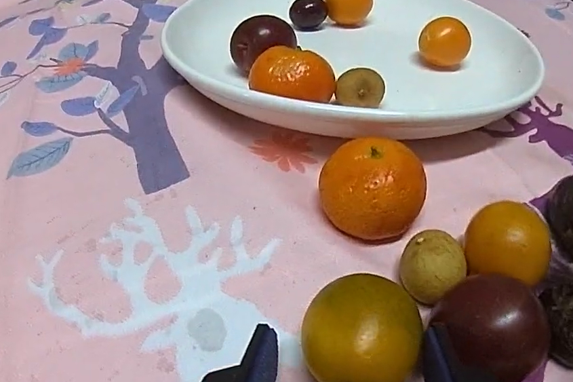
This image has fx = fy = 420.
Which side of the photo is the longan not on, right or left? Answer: left
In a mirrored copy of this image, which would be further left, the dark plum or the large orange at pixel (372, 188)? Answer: the dark plum
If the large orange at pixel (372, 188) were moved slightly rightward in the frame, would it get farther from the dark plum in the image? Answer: no
